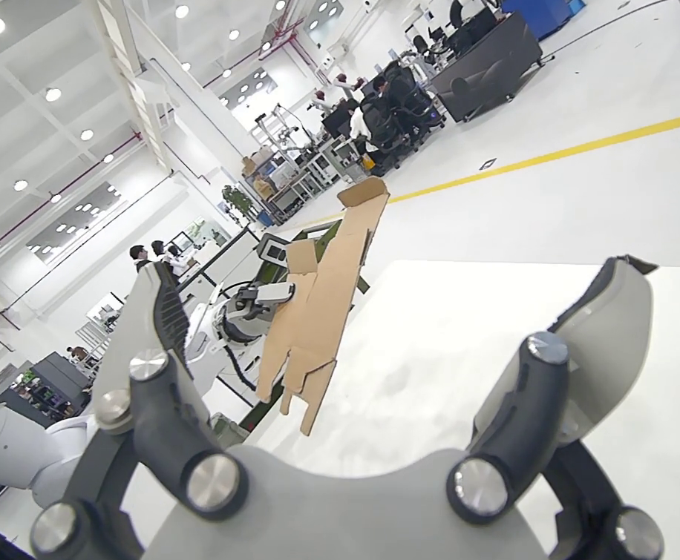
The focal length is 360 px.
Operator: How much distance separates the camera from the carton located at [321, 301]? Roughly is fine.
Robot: About 0.3 m.
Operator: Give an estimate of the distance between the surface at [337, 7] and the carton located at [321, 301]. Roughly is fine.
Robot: About 7.7 m.
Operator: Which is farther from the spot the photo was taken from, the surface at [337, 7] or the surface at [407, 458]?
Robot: The surface at [337, 7].
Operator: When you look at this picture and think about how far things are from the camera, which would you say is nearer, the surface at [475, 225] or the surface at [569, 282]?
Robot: The surface at [569, 282].
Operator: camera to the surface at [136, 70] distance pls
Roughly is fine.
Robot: About 4.6 m.
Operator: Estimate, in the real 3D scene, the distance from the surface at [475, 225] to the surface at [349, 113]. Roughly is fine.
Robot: About 3.2 m.
